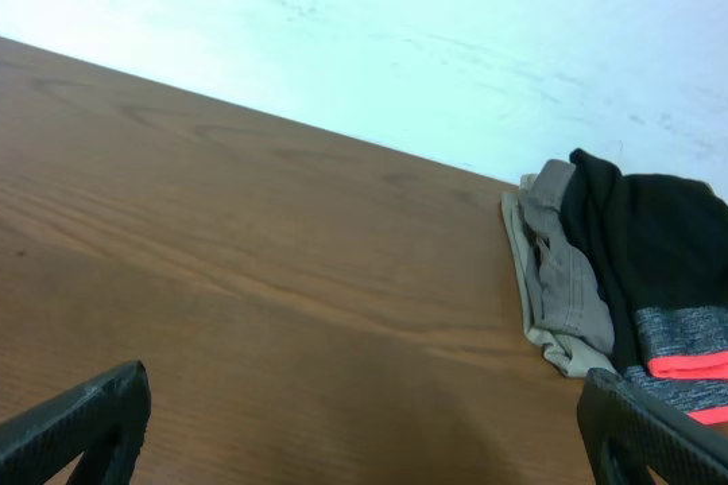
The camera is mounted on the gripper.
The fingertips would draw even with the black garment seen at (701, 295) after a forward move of 8.5in.
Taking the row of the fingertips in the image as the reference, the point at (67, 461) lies below it.
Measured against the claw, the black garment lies right.
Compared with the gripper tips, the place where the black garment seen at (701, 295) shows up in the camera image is higher.
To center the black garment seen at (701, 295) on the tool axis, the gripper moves 10.2in to the right and 4.2in down.
